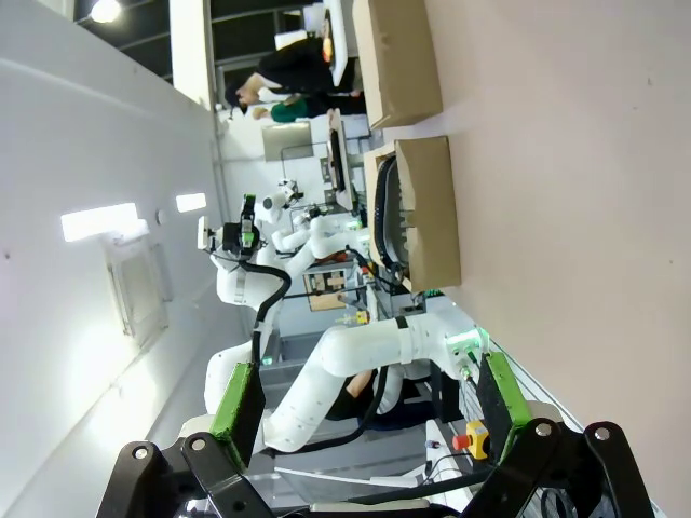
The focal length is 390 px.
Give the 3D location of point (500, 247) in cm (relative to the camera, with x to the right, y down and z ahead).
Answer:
(19.1, -2.3, 46.1)

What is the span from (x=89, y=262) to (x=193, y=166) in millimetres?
2679

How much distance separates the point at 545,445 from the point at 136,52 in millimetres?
6437

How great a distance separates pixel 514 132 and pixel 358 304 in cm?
289.4

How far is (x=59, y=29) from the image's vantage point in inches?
68.17

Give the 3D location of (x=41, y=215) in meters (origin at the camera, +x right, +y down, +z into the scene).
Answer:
(-1.699, -0.285, 1.718)

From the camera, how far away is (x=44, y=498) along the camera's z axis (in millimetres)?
1266

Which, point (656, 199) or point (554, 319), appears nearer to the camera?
point (656, 199)

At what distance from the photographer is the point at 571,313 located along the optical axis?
322 mm

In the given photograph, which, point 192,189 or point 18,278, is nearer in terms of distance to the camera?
point 18,278

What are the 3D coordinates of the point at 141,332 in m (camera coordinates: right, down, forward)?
(-1.565, 0.511, 2.716)

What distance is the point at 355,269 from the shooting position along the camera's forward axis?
339.6 cm

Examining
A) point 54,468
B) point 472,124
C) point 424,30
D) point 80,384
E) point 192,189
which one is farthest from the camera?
point 192,189

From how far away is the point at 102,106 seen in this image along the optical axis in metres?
2.415

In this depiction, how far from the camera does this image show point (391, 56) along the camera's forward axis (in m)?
0.537

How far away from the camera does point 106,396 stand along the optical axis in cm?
208.4

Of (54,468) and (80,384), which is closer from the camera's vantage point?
(54,468)

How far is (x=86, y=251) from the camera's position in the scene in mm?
2167

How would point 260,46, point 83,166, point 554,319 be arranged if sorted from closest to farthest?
point 554,319
point 83,166
point 260,46

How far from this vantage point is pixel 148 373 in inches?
106.41

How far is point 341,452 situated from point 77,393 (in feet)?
8.685

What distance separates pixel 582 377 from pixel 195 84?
19.525 ft

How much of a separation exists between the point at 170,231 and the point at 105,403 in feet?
6.518
